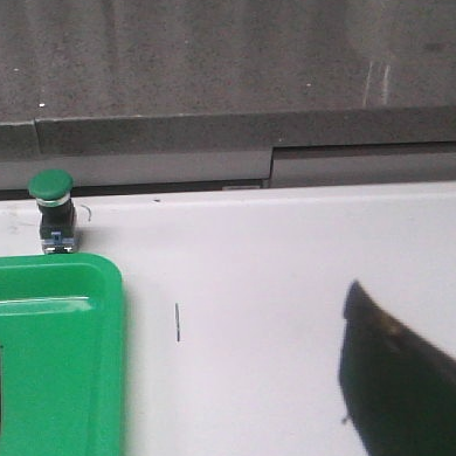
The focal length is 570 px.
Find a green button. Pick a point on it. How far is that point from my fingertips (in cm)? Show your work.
Where the fingertips would meet: at (167, 351), depth ≈ 11.7 cm
Green button: at (52, 184), depth ≈ 48.9 cm
Forward = object depth − fingertip depth = 48.9 − 11.7 = 37.2 cm
Right of the fingertips ≈ -8.9 cm
Down from the fingertips ≈ -4.0 cm
Distance = √(forward² + right² + down²) = √(37.2² + (-8.9)² + (-4.0)²) = 38.5 cm
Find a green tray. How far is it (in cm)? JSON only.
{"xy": [52, 309], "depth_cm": 47.5}
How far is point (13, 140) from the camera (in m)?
0.54
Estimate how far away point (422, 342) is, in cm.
9.6
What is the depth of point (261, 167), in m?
0.59
